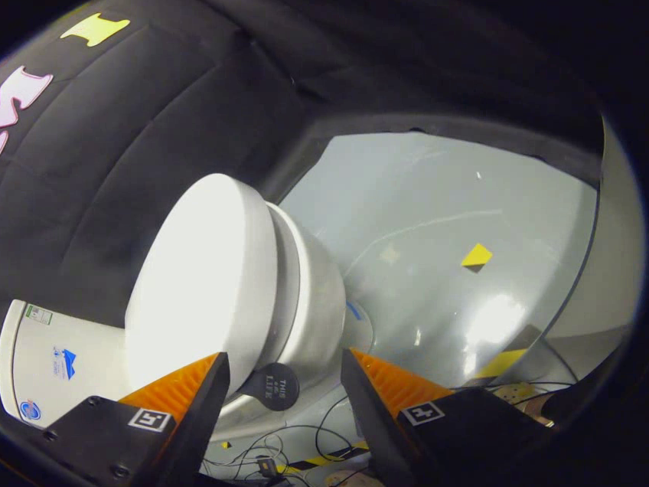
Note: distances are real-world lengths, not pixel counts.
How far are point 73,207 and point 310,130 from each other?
94.3 centimetres

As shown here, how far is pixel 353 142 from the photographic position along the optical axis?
0.844m

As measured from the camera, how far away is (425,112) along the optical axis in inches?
26.07

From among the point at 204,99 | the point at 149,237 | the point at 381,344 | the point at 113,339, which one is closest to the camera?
the point at 113,339

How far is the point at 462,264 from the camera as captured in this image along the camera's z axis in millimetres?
529

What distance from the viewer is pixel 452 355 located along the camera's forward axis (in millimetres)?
434

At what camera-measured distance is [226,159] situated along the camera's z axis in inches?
30.88

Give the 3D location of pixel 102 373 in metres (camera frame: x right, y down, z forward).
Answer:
(-0.401, 0.279, 0.264)

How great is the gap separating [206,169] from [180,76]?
0.395 m

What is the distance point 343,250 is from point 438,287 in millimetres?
284

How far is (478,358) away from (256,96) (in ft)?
3.544

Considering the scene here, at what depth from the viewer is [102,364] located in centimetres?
28.2

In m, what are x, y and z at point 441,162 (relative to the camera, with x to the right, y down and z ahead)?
(0.361, -0.278, 0.668)

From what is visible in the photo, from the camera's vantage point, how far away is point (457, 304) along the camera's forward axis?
49.3 centimetres

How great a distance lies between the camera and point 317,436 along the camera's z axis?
1.597 feet

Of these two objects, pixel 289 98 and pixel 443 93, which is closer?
pixel 443 93

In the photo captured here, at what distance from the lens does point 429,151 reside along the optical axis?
2.292ft

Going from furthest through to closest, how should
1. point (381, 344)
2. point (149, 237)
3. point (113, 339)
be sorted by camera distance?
point (149, 237), point (381, 344), point (113, 339)

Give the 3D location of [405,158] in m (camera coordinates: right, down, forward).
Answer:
(0.263, -0.304, 0.727)

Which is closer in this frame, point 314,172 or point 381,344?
point 381,344

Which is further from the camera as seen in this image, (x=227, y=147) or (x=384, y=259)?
(x=227, y=147)

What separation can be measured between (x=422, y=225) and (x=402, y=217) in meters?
0.062

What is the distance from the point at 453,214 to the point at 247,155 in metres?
0.710
